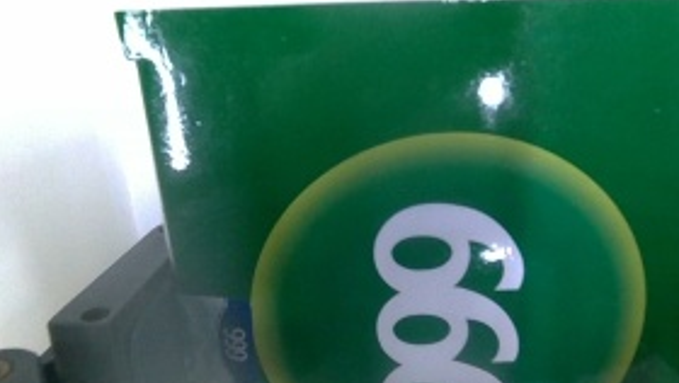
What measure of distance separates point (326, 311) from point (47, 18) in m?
0.124

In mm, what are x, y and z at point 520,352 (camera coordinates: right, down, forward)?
(26, 23, 72)

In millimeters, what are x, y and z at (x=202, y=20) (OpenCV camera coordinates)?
(-16, -20, 63)

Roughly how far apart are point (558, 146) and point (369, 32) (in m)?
0.027

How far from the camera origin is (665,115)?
0.198 ft

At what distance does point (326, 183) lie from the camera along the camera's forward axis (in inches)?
2.67

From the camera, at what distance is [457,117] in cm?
6.3

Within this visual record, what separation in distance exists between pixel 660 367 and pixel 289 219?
0.189 feet

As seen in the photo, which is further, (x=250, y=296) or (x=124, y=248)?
(x=124, y=248)

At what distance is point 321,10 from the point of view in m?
0.061

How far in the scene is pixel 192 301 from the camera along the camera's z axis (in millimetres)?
77

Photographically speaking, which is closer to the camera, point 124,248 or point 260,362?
point 260,362

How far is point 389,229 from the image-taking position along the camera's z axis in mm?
69

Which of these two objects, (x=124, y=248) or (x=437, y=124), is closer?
(x=437, y=124)

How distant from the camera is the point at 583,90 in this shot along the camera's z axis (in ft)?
0.198

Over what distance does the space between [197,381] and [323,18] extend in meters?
0.057

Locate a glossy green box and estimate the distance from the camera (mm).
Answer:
(457, 98), 63 mm

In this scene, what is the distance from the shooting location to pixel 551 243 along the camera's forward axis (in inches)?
2.63
